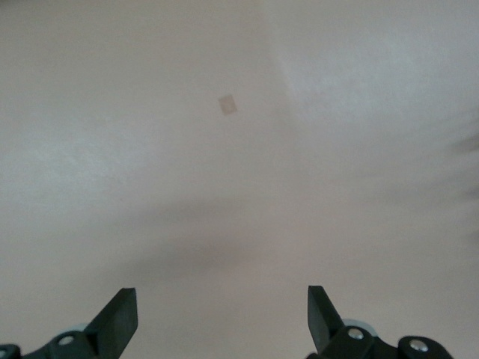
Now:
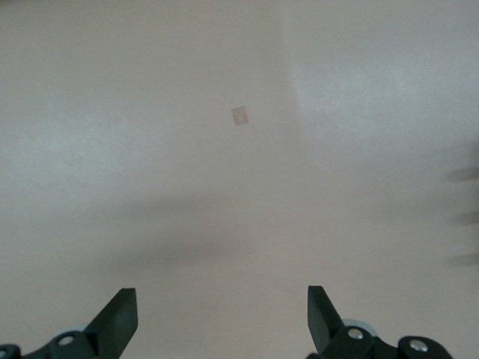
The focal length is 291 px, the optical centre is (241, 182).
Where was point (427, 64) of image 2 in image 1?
[421, 28]
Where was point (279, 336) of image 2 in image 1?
[291, 331]
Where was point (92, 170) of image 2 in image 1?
[83, 176]
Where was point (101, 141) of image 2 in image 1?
[89, 146]
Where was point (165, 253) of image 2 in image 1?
[165, 254]
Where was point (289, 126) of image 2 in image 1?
[280, 110]
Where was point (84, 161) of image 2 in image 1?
[74, 168]
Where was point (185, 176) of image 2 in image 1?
[177, 174]
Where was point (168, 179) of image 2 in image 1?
[160, 178]
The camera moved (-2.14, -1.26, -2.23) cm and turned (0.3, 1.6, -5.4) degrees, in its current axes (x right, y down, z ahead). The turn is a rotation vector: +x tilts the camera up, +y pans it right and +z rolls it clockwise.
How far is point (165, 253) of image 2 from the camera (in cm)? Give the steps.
Match in image 1: (165, 254)
Lens distortion: small
Without the rotation = (165, 254) rotated by (-0.3, -1.6, 5.4) degrees = (150, 248)
Shift in x = 150 - 165 = -15 px
Pixels from centre = 150 - 241 = -91 px
Depth = (focal length · move right - pixels from centre · move ahead) / shift = (291 · (-2.14) - (-91) · (-2.23)) / (-15) = (-622.74 - 202.93) / (-15) = -825.67 / (-15) = 55.0 cm
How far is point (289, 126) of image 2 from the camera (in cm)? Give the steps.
Match in image 1: (280, 110)
Lens distortion: small
Without the rotation = (280, 110) rotated by (-0.3, -1.6, 5.4) degrees = (278, 115)
Shift in x = 278 - 289 = -11 px
Pixels from centre = 278 - 241 = 37 px
Depth = (focal length · move right - pixels from centre · move ahead) / shift = (291 · (-2.14) - 37 · (-2.23)) / (-11) = (-622.74 - (-82.51)) / (-11) = -540.23 / (-11) = 49.1 cm
